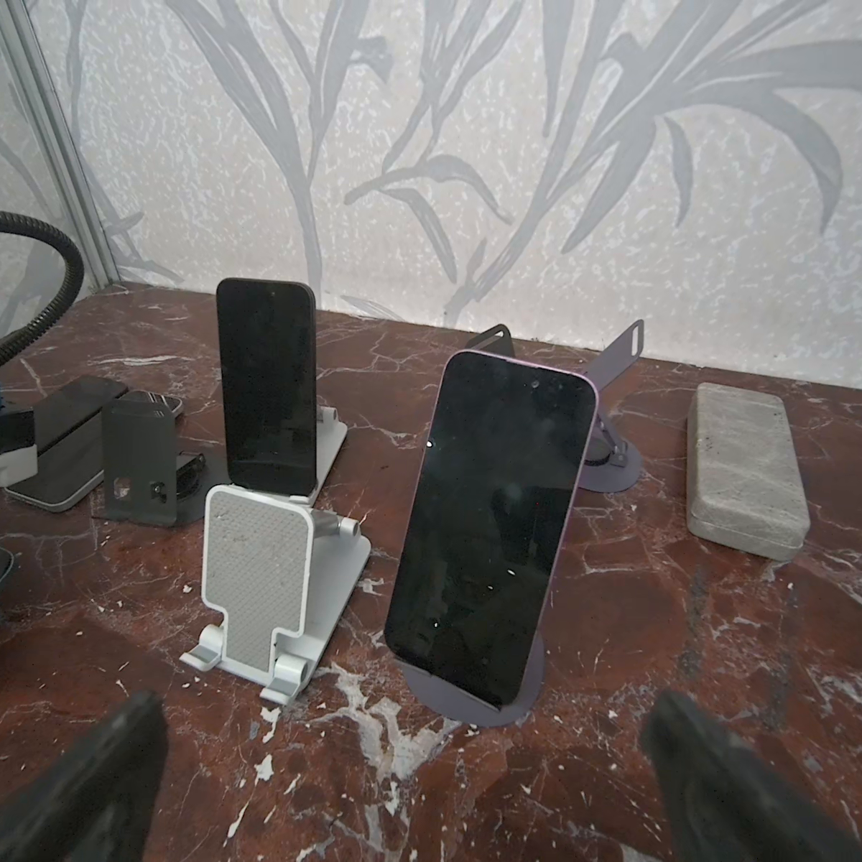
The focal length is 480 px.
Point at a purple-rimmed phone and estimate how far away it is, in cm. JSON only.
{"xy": [488, 523], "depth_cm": 22.2}
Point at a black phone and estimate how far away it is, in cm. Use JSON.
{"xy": [266, 390], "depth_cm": 34.9}
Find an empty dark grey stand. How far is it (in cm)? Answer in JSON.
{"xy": [136, 464], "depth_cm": 34.7}
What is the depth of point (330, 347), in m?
0.584
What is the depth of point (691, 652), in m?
0.284
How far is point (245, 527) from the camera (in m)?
0.254
